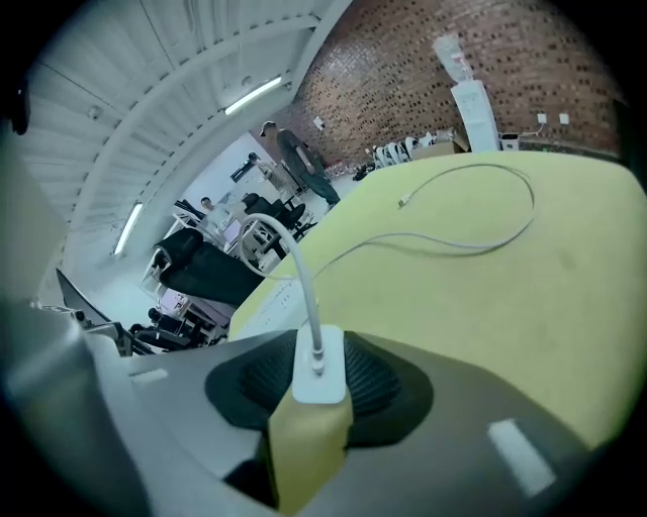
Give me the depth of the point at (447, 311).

Approx. 0.098 metres

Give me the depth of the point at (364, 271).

Approx. 0.188 metres

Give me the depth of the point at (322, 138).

Approx. 3.272 metres

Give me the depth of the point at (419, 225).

Approx. 0.178 metres

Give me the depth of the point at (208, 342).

Approx. 2.021 metres

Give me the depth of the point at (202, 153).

Approx. 2.330 metres

